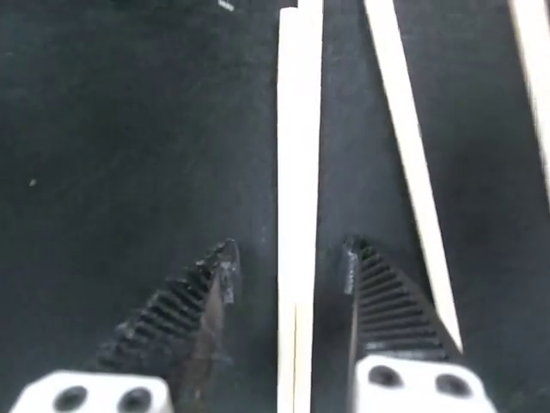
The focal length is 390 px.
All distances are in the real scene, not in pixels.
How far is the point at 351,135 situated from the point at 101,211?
0.254 ft

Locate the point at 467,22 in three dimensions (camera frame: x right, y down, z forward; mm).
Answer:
(53, -47, 104)

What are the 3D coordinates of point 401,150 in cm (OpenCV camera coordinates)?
(3.8, -1.5, 11.4)

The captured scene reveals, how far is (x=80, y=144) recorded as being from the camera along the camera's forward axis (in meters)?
0.111

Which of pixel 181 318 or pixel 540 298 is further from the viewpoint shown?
pixel 540 298

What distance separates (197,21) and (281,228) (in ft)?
0.204

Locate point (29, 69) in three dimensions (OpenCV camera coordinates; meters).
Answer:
(-0.064, -0.035, 0.104)

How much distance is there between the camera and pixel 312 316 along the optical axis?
13.0 cm

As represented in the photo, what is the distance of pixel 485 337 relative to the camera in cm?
13.8

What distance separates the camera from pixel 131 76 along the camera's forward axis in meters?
0.105

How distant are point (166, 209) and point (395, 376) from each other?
76 millimetres

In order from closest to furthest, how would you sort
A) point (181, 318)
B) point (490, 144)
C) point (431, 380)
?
1. point (431, 380)
2. point (181, 318)
3. point (490, 144)

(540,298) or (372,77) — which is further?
(540,298)

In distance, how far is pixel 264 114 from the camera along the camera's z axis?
110 millimetres

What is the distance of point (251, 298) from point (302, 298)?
0.056 feet

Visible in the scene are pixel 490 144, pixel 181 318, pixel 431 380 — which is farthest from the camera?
pixel 490 144

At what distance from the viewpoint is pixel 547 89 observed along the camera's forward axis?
0.110m

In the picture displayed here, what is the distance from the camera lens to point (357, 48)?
105mm

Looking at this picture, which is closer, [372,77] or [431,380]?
[431,380]

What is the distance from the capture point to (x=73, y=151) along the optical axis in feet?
0.365

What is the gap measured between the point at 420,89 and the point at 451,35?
15 mm

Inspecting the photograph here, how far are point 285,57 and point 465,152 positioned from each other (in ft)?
0.196

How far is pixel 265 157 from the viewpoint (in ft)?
0.373
